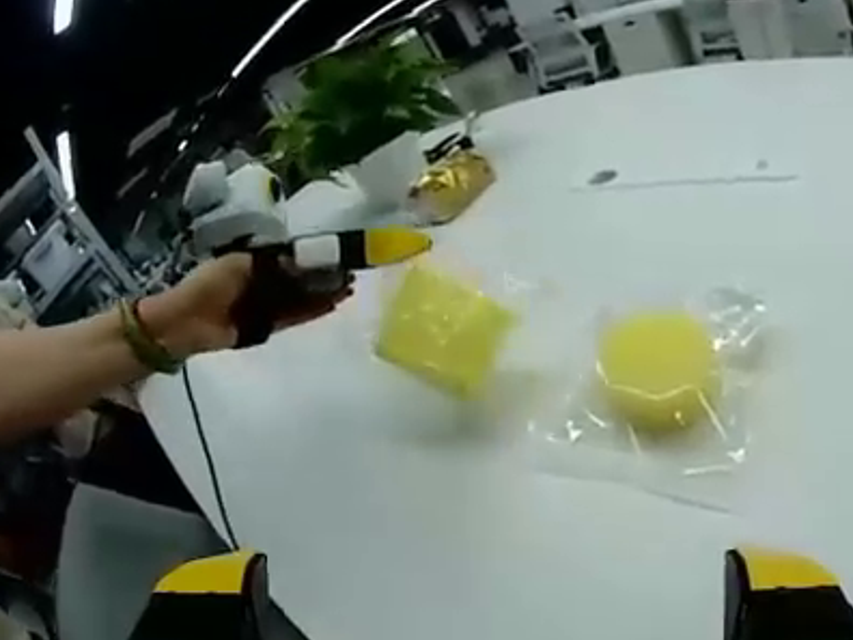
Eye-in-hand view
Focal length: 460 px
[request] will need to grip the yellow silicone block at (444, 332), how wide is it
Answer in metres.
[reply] Looks like 0.088 m.
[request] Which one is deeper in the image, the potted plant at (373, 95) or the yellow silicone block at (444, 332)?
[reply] It's the potted plant.
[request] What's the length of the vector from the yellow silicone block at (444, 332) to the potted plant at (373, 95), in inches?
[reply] The distance is about 23.8 in.
